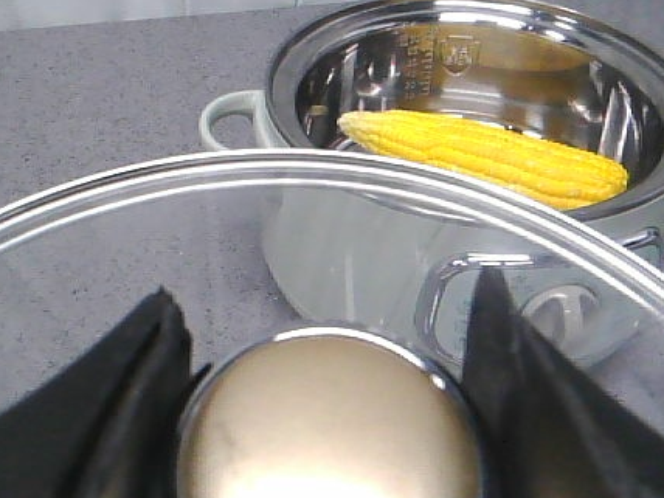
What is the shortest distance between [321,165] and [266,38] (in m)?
0.560

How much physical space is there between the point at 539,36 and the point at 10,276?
14.39 inches

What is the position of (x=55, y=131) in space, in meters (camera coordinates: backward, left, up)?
(-0.606, 0.221, 0.094)

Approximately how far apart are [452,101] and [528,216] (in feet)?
1.123

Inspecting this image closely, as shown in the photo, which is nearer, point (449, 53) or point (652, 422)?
point (652, 422)

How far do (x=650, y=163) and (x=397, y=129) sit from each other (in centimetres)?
14.8

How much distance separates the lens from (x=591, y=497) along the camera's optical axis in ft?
0.260

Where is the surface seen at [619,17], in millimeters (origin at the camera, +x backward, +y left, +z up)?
(-775, -300, 241)

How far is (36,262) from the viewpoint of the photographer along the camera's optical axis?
486mm

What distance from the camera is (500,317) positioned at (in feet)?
0.372

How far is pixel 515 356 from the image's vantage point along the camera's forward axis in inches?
4.08

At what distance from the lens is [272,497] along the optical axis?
0.300 ft

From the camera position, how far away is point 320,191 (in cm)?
20.7

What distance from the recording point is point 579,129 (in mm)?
480

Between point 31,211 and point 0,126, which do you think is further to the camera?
point 0,126

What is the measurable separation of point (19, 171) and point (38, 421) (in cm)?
53.0

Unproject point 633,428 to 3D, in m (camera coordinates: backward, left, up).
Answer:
(-0.084, -0.032, -0.019)

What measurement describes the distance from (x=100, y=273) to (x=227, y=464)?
40.8cm

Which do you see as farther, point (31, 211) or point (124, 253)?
point (124, 253)

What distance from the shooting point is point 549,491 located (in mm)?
88

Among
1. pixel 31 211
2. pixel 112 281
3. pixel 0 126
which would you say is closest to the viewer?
pixel 31 211

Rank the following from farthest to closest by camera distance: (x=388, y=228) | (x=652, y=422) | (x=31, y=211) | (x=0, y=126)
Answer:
1. (x=0, y=126)
2. (x=652, y=422)
3. (x=388, y=228)
4. (x=31, y=211)

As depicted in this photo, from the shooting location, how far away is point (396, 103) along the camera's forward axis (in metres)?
0.515
